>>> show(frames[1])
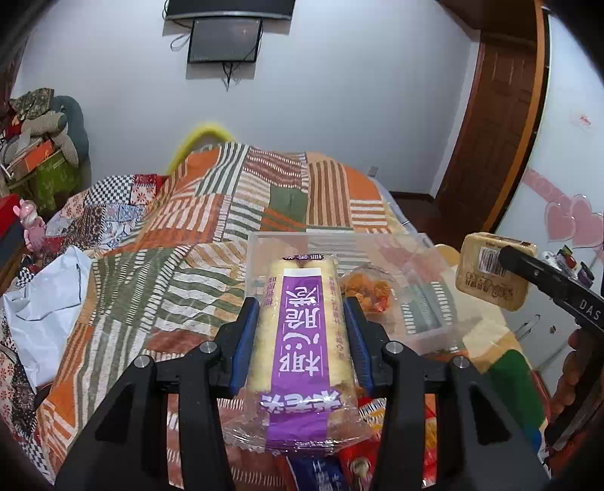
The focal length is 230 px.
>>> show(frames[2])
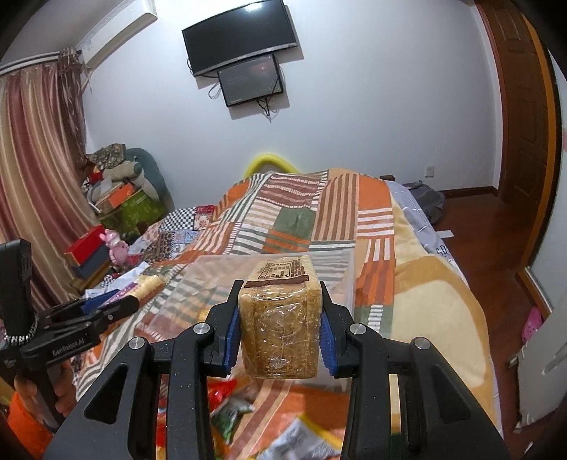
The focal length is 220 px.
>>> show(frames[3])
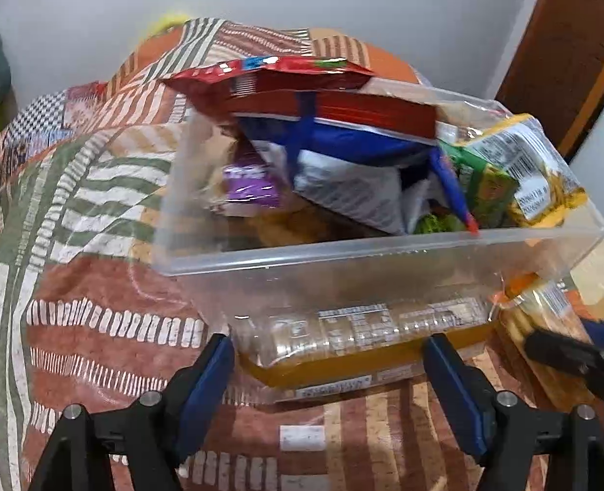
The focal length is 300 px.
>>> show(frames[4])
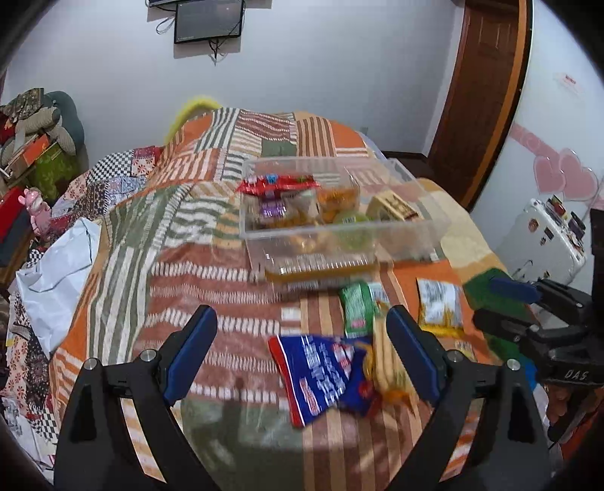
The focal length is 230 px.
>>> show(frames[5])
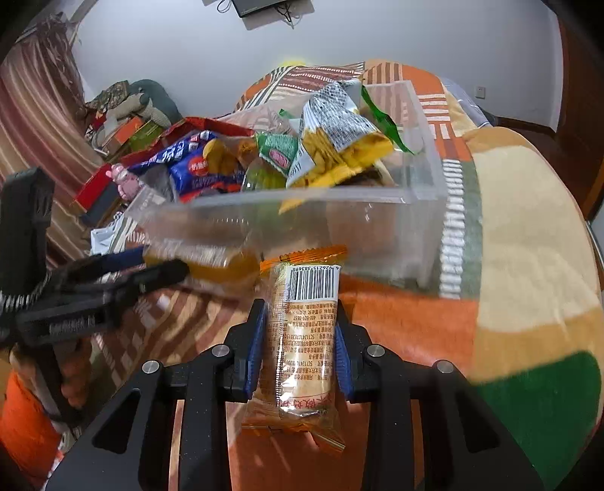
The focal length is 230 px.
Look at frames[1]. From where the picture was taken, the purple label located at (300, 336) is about 9.4 centimeters away.
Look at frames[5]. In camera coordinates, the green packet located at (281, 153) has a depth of 13.3 centimeters.
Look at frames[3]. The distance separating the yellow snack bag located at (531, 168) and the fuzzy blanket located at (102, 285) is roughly 26.3 centimeters.
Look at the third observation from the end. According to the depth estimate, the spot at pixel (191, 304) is 15.9 centimeters from the camera.
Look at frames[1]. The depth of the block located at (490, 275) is 14.5 centimeters.
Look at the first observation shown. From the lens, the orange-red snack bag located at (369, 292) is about 25.9 centimeters away.
